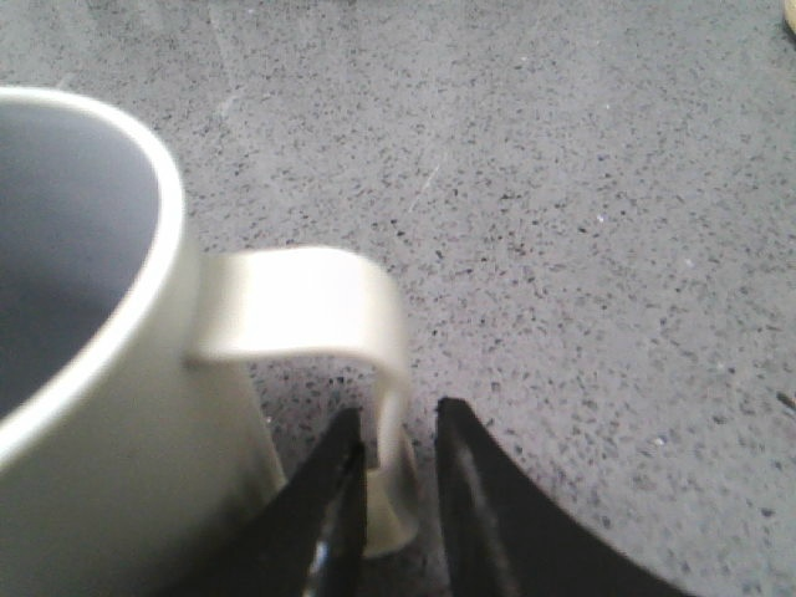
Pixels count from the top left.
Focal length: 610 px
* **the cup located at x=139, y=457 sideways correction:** left: 2.5 centimetres
